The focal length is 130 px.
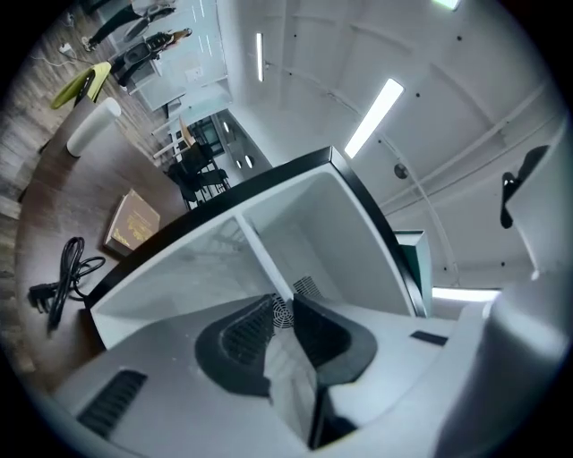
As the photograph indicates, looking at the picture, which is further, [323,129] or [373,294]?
[323,129]

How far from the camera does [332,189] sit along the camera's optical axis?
0.15m

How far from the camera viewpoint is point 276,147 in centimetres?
284.4

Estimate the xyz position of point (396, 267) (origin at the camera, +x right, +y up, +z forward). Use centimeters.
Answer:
(12.5, -4.4, 12.5)

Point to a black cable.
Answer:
(64,281)

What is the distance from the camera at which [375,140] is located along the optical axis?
1.69 metres

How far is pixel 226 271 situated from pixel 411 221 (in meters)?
2.63

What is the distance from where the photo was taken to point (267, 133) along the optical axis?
9.475ft

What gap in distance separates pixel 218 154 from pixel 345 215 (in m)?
4.76

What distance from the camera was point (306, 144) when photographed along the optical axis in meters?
2.75

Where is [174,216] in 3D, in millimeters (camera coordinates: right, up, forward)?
(-506, 57, 511)

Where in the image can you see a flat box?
(133,221)

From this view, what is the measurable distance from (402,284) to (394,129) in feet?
7.98

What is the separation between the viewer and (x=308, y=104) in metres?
2.20

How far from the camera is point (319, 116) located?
222.2cm

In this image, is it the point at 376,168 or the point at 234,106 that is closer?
the point at 376,168

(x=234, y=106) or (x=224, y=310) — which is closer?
(x=224, y=310)

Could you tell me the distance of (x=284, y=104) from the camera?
2.65m
